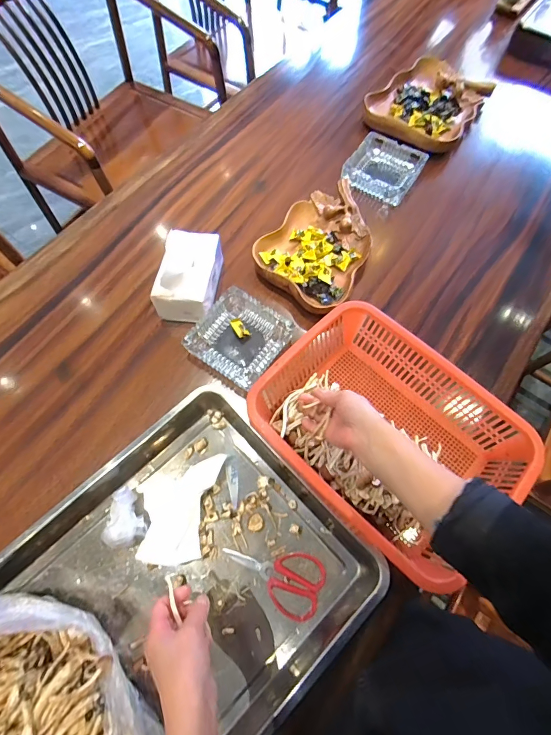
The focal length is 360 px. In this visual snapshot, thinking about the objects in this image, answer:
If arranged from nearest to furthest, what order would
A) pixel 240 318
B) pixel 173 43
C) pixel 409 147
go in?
1. pixel 240 318
2. pixel 409 147
3. pixel 173 43

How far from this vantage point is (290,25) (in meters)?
1.92

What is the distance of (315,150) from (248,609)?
0.97 metres

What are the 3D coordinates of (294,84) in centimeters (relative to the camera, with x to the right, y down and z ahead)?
(5.2, -78.0, 100.6)

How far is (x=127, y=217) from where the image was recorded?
80.6 centimetres

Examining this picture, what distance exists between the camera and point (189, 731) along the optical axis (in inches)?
12.18

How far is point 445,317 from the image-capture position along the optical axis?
2.338 ft

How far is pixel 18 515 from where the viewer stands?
55.5 cm

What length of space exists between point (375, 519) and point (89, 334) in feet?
1.96

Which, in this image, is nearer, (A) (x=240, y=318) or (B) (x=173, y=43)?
(A) (x=240, y=318)

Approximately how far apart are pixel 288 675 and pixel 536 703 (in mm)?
371

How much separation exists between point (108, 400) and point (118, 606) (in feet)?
1.02

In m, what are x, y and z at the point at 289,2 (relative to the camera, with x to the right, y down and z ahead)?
(0.076, -1.923, 1.922)

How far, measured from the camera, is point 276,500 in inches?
22.17

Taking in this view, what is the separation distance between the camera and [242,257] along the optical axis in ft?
2.49

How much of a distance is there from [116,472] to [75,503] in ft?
0.22

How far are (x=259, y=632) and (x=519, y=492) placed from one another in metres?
0.40

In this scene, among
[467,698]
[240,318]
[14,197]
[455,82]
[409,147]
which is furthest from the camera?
[14,197]

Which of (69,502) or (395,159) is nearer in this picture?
(69,502)

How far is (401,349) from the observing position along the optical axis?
60.8 centimetres

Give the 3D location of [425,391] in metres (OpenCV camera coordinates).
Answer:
(0.259, 0.041, 0.630)

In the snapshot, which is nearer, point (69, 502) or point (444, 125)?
point (69, 502)

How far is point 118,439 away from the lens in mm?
603
